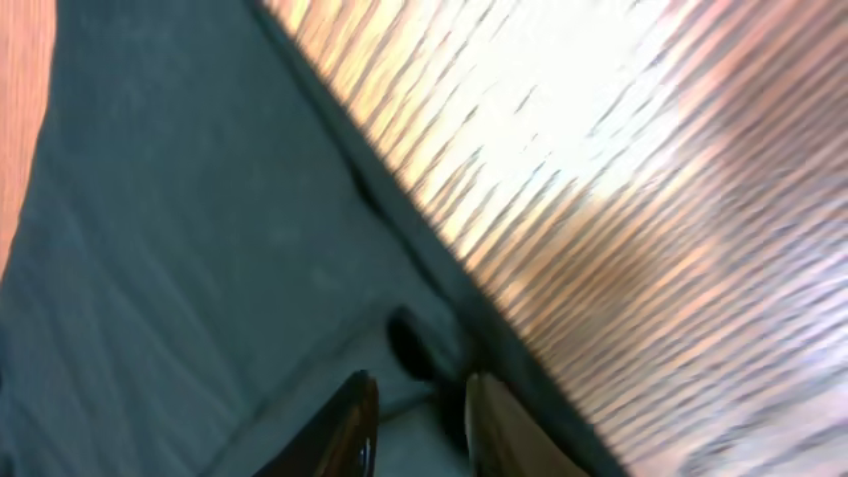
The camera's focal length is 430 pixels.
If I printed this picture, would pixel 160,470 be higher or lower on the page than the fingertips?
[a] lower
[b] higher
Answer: [a] lower
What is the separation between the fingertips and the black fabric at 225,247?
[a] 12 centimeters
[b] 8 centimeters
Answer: [a] 12 centimeters
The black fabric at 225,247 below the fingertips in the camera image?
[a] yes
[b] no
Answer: [b] no
